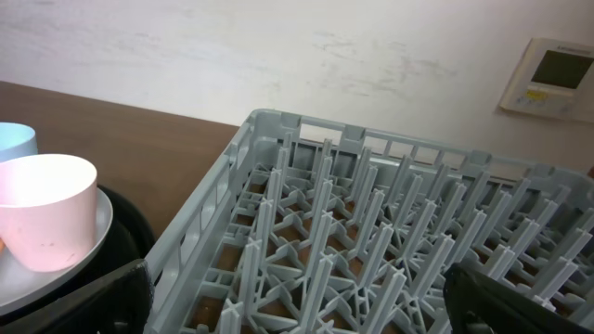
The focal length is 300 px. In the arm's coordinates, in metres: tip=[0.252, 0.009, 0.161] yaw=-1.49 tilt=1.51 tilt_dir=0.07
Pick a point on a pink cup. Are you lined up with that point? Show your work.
Pink cup: at (48, 181)
Spot straight below the gripper: below the picture
Error right in the picture: about -0.215 m
Error up in the picture: about 0.170 m
Picture right, in the arm's axes = (cos(yaw), sin(yaw)) = (cos(-1.49), sin(-1.49)) = (0.081, -0.997)
Picture up, in the arm's axes = (-sin(yaw), cos(yaw)) = (0.997, 0.081)
Move = error right * picture right + error up * picture up = -0.215 * (0.081, -0.997) + 0.170 * (0.997, 0.081) = (0.152, 0.228) m
Goal = tip + move = (0.252, 0.009) + (0.152, 0.228) = (0.404, 0.237) m
Length of the move = sqrt(0.152^2 + 0.228^2) = 0.274 m
Lined up (within 0.02 m)? 0.274 >= 0.02, so no
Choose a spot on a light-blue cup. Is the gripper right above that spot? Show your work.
Light-blue cup: at (17, 134)
Spot straight below the gripper: below the picture
Error right in the picture: about -0.265 m
Error up in the picture: about 0.206 m
Picture right, in the arm's axes = (cos(yaw), sin(yaw)) = (cos(-1.49), sin(-1.49)) = (0.081, -0.997)
Picture up, in the arm's axes = (-sin(yaw), cos(yaw)) = (0.997, 0.081)
Move = error right * picture right + error up * picture up = -0.265 * (0.081, -0.997) + 0.206 * (0.997, 0.081) = (0.184, 0.281) m
Goal = tip + move = (0.252, 0.009) + (0.184, 0.281) = (0.436, 0.290) m
Length of the move = sqrt(0.184^2 + 0.281^2) = 0.336 m
Lined up (within 0.02 m)? 0.336 >= 0.02, so no
